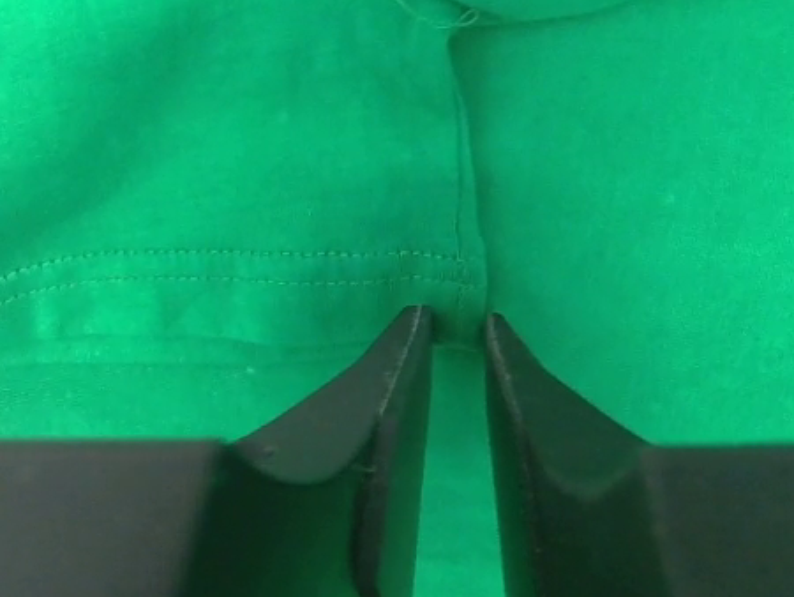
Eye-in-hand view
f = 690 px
distance gripper fingertips→the green fabric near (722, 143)?
A) 20.8 cm
B) 3.7 cm
C) 6.6 cm
D) 11.7 cm
Answer: C) 6.6 cm
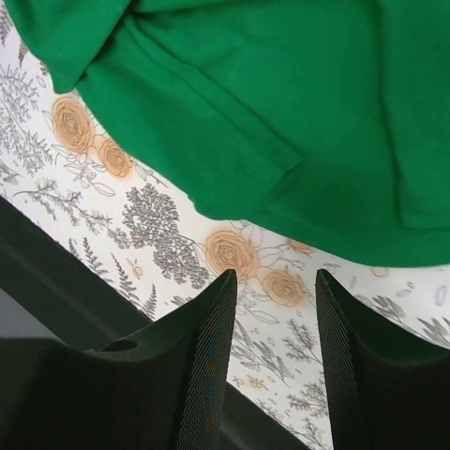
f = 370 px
distance gripper fingertips→the green cloth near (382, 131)?
A) 8.6 cm
B) 5.2 cm
C) 14.4 cm
Answer: A) 8.6 cm
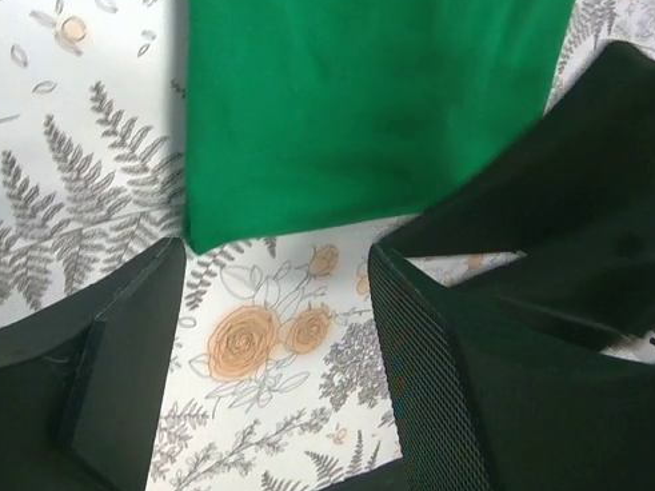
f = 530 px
distance gripper fingertips→the green fabric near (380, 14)?
A) 21.6 cm
B) 36.4 cm
C) 12.8 cm
D) 7.6 cm
Answer: C) 12.8 cm
